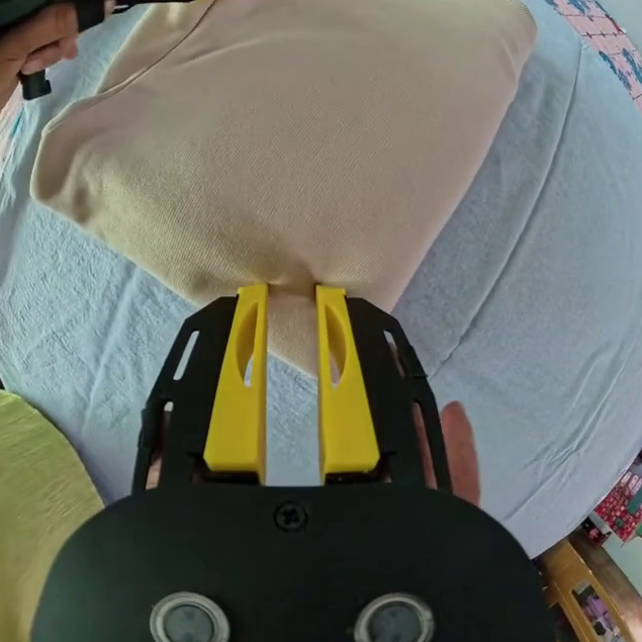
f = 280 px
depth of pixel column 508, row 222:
20 cm
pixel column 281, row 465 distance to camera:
24 cm
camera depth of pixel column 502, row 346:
22 cm
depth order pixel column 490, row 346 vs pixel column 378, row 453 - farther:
pixel column 490, row 346
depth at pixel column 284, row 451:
24 cm
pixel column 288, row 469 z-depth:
24 cm
